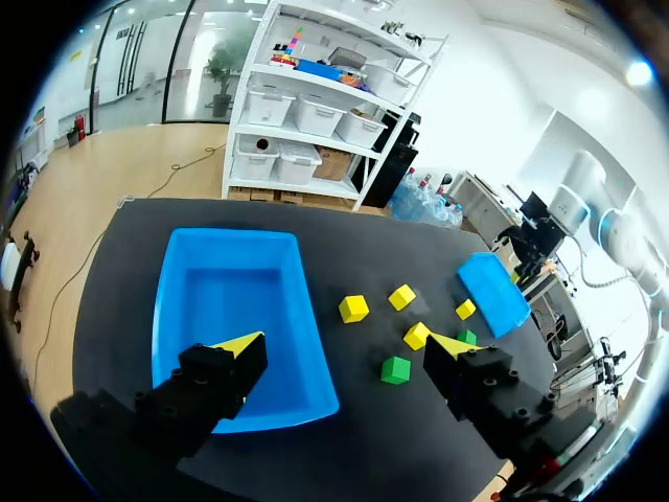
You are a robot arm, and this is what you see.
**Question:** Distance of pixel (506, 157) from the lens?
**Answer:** I'd say 2.545 m.

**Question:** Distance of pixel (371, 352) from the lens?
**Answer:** I'd say 0.299 m.

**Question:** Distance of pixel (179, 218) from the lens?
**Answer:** I'd say 0.307 m.

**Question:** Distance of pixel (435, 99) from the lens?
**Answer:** I'd say 1.774 m.

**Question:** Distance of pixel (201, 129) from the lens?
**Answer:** I'd say 1.959 m.

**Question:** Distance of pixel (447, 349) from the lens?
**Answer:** I'd say 0.083 m.

